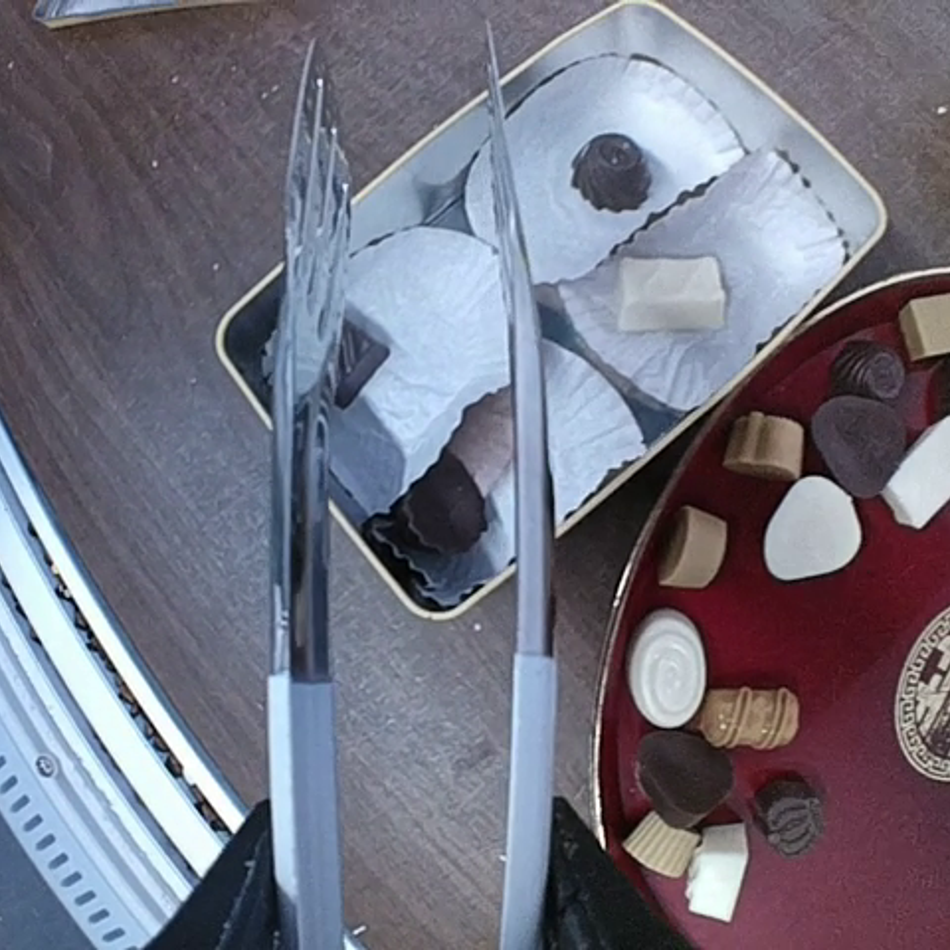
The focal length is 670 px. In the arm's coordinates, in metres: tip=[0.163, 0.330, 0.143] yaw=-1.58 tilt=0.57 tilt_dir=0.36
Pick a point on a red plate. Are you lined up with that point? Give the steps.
Red plate: pixel (917, 855)
Where the gripper would land: (412, 829)
Gap right in the image ≈ 0.166 m
Gap up in the image ≈ -0.085 m
Image right, in the arm's axes = (cos(yaw), sin(yaw)) = (cos(-1.58), sin(-1.58)) = (-0.009, -1.000)
Image up, in the arm's axes = (-sin(yaw), cos(yaw)) = (1.000, -0.009)
Move = gap right * image right + gap up * image up = 0.166 * (-0.009, -1.000) + (-0.085) * (1.000, -0.009) = (-0.086, -0.165) m
New position = tip + move = (0.163, 0.330) + (-0.086, -0.165) = (0.077, 0.165) m
Distance to move = sqrt((-0.086)^2 + (-0.165)^2) = 0.186 m
Lined up (within 0.02 m)? 0.186 >= 0.02, so no
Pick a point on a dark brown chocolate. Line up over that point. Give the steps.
Dark brown chocolate: pixel (610, 169)
Where the gripper would land: (412, 829)
Gap right in the image ≈ 0.048 m
Gap up in the image ≈ 0.167 m
Image right, in the arm's axes = (cos(yaw), sin(yaw)) = (cos(-1.58), sin(-1.58)) = (-0.009, -1.000)
Image up, in the arm's axes = (-sin(yaw), cos(yaw)) = (1.000, -0.009)
Move = gap right * image right + gap up * image up = 0.048 * (-0.009, -1.000) + 0.167 * (1.000, -0.009) = (0.167, -0.050) m
New position = tip + move = (0.163, 0.330) + (0.167, -0.050) = (0.330, 0.280) m
Distance to move = sqrt(0.167^2 + (-0.050)^2) = 0.174 m
Lined up to begin with (within 0.02 m)? 0.174 >= 0.02, so no
